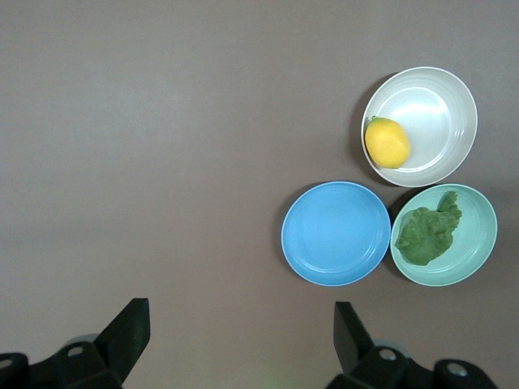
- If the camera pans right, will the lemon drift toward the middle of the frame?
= yes
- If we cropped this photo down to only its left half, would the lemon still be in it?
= no
